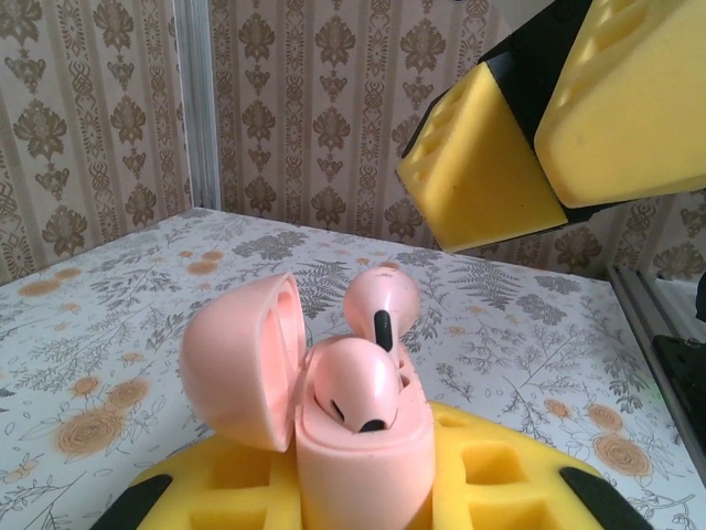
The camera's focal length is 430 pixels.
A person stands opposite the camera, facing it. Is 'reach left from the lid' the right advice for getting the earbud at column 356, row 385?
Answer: yes
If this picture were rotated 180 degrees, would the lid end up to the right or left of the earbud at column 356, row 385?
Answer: right
